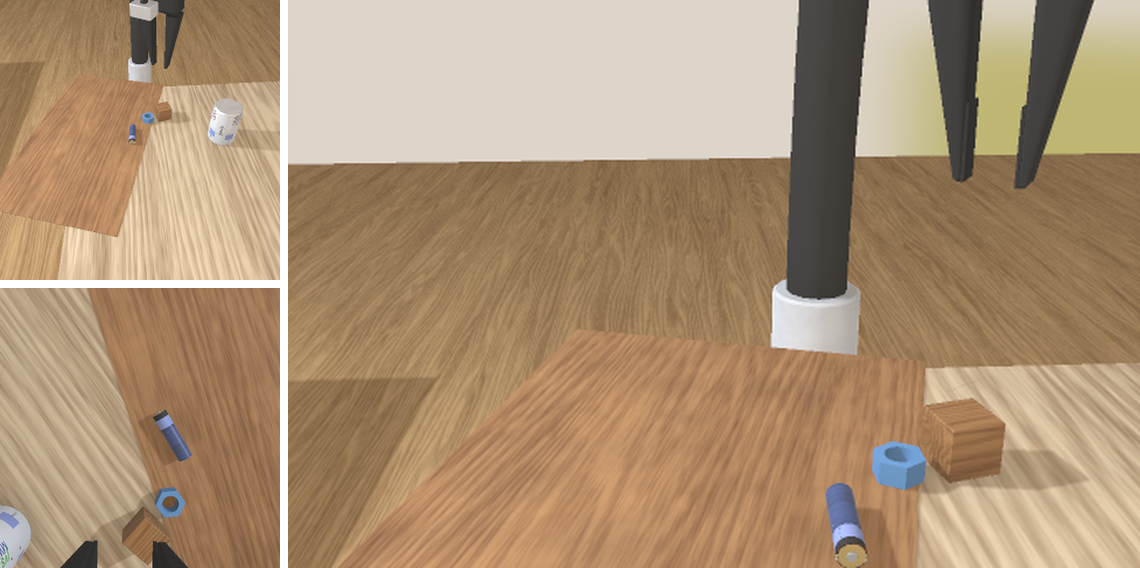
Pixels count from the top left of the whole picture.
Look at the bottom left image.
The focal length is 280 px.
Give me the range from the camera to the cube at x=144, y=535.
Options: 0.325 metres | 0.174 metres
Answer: 0.325 metres
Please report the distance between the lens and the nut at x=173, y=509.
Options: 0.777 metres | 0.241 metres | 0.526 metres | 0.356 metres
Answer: 0.356 metres
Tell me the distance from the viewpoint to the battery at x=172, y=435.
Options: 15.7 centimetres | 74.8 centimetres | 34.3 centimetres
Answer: 34.3 centimetres
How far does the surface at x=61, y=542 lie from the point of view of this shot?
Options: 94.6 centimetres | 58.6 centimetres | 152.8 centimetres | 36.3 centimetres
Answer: 36.3 centimetres
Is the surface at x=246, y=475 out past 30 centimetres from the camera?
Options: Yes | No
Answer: Yes
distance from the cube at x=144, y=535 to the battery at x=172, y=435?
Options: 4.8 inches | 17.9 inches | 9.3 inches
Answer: 4.8 inches
